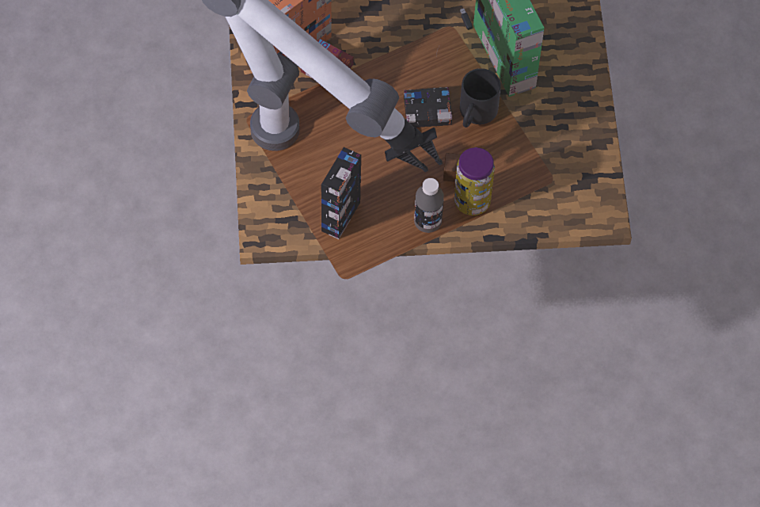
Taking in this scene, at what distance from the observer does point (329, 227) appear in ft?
15.419

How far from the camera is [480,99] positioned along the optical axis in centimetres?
487.6

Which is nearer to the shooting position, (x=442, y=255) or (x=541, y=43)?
(x=541, y=43)

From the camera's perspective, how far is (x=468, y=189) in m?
4.663

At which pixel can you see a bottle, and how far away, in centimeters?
(428, 206), 464.6 centimeters

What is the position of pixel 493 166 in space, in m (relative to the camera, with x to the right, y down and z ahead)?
(0.217, -0.166, 4.653)

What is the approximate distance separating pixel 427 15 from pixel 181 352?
3.464ft

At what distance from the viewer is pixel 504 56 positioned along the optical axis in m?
4.816

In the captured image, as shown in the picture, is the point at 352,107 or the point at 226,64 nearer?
the point at 352,107

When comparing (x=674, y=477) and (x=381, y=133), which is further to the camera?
(x=674, y=477)

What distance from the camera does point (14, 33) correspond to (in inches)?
233.43

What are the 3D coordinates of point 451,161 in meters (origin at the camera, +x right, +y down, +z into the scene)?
(0.140, -0.181, 4.763)

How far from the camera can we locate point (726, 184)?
18.913 feet

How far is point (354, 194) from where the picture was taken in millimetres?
4683

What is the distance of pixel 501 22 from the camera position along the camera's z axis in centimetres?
475.8

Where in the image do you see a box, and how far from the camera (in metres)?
[427, 107], 4.836 metres

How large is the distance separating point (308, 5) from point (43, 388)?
1228 mm

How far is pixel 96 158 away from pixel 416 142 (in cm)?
137.8

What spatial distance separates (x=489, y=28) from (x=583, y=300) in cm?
97.3
